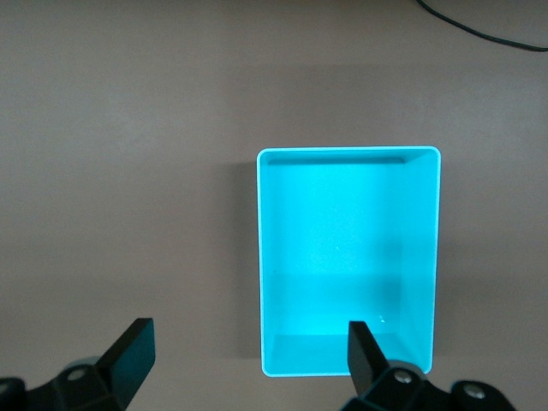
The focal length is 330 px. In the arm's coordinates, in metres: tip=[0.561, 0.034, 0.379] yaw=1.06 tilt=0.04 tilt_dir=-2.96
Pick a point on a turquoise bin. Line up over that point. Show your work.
Turquoise bin: at (348, 213)
Spot straight below the gripper: (273, 223)
Gap right in the picture ≈ 0.123 m
Gap up in the picture ≈ 0.015 m
Picture right, in the arm's axes = (cos(yaw), sin(yaw)) = (cos(1.06), sin(1.06)) = (0.489, 0.872)
Picture up, in the arm's axes = (-sin(yaw), cos(yaw)) = (-0.872, 0.489)
Move = gap right * picture right + gap up * picture up = 0.123 * (0.489, 0.872) + 0.015 * (-0.872, 0.489) = (0.047, 0.115) m
New position = tip + move = (0.561, 0.034) + (0.047, 0.115) = (0.608, 0.149) m
Length of the move = sqrt(0.047^2 + 0.115^2) = 0.124 m
Lined up before the move (within 0.02 m)? 0.124 >= 0.02, so no
